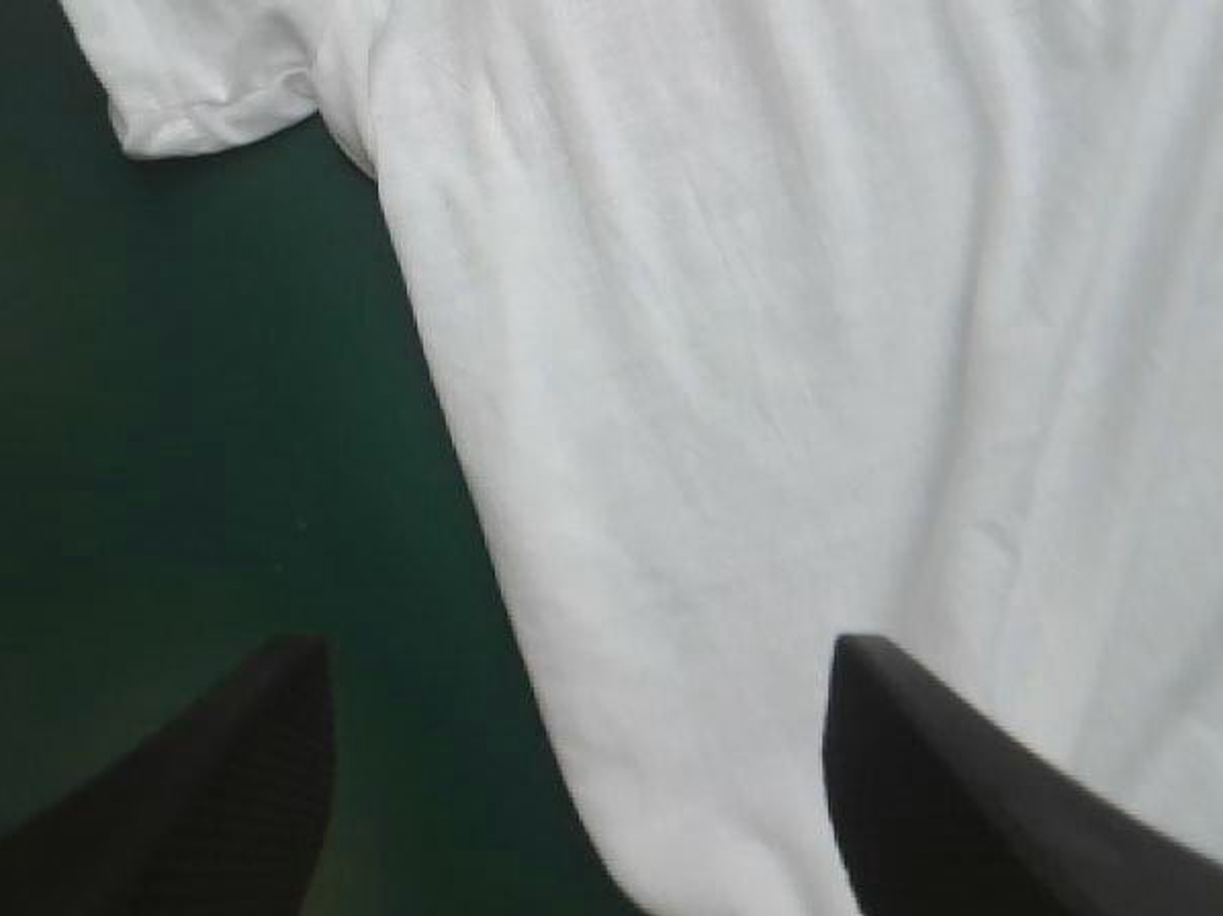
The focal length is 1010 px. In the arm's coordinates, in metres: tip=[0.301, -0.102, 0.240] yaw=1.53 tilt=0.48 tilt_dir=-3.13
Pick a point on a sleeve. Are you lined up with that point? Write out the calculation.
Sleeve: pixel (205, 76)
Going straight down, the gripper lands at: (601, 621)
Error right in the picture ~ -0.110 m
Error up in the picture ~ 0.160 m
Picture right, in the arm's axes = (cos(yaw), sin(yaw)) = (cos(1.53), sin(1.53)) = (0.041, 0.999)
Picture up, in the arm's axes = (-sin(yaw), cos(yaw)) = (-0.999, 0.041)
Move = error right * picture right + error up * picture up = -0.110 * (0.041, 0.999) + 0.160 * (-0.999, 0.041) = (-0.164, -0.103) m
New position = tip + move = (0.301, -0.102) + (-0.164, -0.103) = (0.137, -0.205) m
Length of the move = sqrt((-0.164)**2 + (-0.103)**2) = 0.194 m
Lined up (within 0.02 m)? 0.194 >= 0.02, so no
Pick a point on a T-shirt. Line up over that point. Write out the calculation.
T-shirt: pixel (827, 311)
Going straight down, the gripper lands at: (601, 621)
Error right in the picture ~ 0.064 m
Error up in the picture ~ 0.081 m
Picture right, in the arm's axes = (cos(yaw), sin(yaw)) = (cos(1.53), sin(1.53)) = (0.041, 0.999)
Picture up, in the arm's axes = (-sin(yaw), cos(yaw)) = (-0.999, 0.041)
Move = error right * picture right + error up * picture up = 0.064 * (0.041, 0.999) + 0.081 * (-0.999, 0.041) = (-0.078, 0.067) m
New position = tip + move = (0.301, -0.102) + (-0.078, 0.067) = (0.223, -0.035) m
Length of the move = sqrt((-0.078)**2 + 0.067**2) = 0.103 m
Lined up before the move (within 0.02 m)? 0.103 >= 0.02, so no
